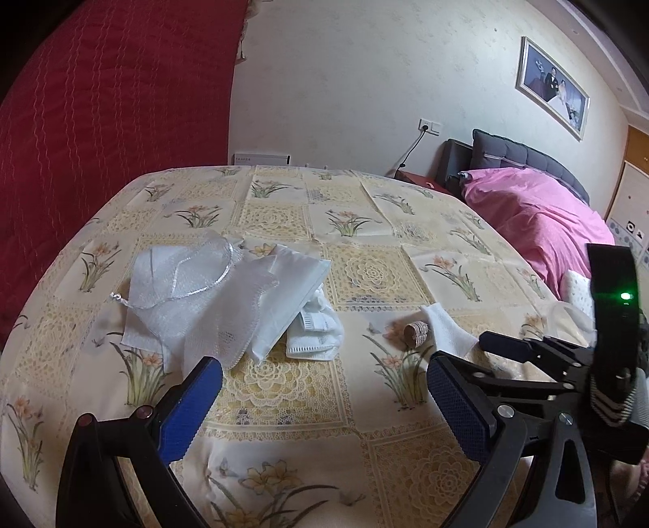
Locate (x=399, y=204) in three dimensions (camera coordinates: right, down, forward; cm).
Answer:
(12.6, -14.1, 40.6)

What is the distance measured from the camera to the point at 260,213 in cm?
30.0

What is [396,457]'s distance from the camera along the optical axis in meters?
0.122

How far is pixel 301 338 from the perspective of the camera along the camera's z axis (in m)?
0.158

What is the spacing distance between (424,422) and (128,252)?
12.54 inches

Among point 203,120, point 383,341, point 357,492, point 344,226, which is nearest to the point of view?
point 357,492

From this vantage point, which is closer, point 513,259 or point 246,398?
point 246,398

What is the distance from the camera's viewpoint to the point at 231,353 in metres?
0.138

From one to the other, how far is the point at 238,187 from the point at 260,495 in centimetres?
38.9

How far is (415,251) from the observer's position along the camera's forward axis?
294 mm

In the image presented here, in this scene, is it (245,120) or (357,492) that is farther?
(245,120)

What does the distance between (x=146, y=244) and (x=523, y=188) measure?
1611 millimetres

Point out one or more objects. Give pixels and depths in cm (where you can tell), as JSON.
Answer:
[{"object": "red wall hanging", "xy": [101, 121]}, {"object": "pink bed", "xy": [539, 219]}, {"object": "flat white packet", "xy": [292, 296], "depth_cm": 15.2}, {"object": "mesh pouch", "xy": [194, 293]}, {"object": "folded white cloth", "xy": [314, 337], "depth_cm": 16.1}, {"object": "counter", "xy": [365, 227], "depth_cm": 31.7}]

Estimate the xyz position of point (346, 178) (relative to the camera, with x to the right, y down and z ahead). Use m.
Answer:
(0.038, -0.207, 0.448)

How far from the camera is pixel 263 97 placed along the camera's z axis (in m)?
1.263

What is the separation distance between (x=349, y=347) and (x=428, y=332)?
0.212ft

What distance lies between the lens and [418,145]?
1.489 m

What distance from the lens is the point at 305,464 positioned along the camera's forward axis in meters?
0.113
